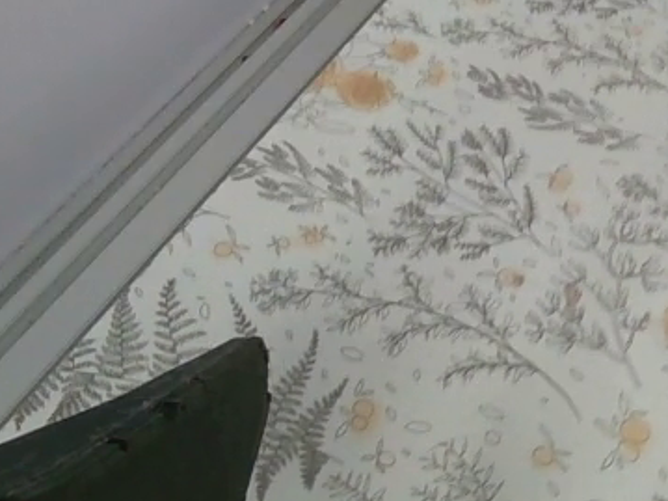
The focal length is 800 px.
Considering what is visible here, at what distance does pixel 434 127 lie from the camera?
43.3 cm

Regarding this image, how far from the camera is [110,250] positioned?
16.20 inches

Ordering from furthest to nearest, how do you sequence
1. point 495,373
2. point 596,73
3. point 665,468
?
point 596,73
point 495,373
point 665,468

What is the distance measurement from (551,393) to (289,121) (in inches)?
7.97

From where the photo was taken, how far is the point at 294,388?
0.354m

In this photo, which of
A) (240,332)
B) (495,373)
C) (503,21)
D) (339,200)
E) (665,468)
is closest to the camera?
(665,468)

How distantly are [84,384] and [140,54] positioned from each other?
7.73 inches

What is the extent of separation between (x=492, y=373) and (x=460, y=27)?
0.228 metres

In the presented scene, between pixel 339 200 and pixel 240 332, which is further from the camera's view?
pixel 339 200

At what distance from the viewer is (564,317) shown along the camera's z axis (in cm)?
36.2

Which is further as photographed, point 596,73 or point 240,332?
point 596,73

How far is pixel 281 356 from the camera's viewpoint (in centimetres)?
36.3

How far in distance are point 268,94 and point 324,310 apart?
0.149m

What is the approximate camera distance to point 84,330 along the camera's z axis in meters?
0.386

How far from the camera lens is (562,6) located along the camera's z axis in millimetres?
485

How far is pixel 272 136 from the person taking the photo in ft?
1.432

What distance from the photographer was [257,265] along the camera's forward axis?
39.2 centimetres

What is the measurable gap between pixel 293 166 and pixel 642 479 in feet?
0.752

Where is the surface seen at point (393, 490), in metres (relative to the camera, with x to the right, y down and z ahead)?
(0.025, 0.097, 0.324)

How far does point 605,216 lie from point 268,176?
172 millimetres

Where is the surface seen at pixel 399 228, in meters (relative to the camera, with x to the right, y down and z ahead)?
(0.033, -0.011, 0.398)

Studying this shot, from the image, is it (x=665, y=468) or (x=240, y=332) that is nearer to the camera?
(x=665, y=468)

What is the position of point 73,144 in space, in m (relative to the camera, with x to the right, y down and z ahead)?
(-0.132, -0.056, 0.458)
